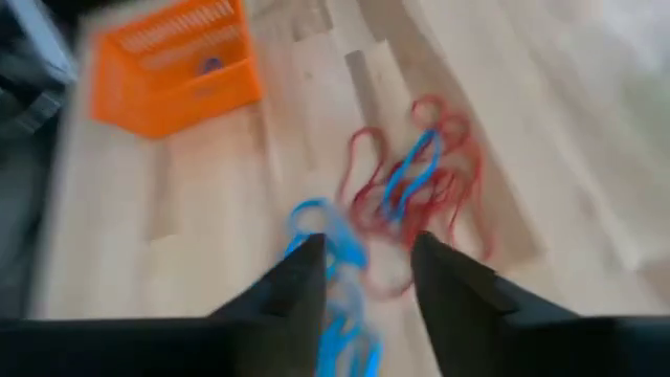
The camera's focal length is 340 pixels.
| fingertip distance (the orange basket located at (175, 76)) | 34.9 cm |
